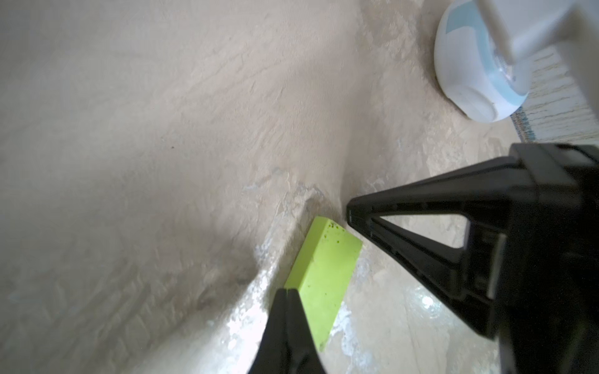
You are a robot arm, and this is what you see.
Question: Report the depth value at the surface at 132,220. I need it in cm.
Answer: approximately 8.9cm

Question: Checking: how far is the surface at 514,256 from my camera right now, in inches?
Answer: approximately 3.0in

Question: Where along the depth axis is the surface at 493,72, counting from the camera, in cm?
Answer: approximately 16.7cm

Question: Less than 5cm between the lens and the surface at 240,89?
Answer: no

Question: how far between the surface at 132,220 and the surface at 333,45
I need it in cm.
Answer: approximately 15.5cm

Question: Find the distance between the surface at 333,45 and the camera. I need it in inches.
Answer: approximately 5.8in

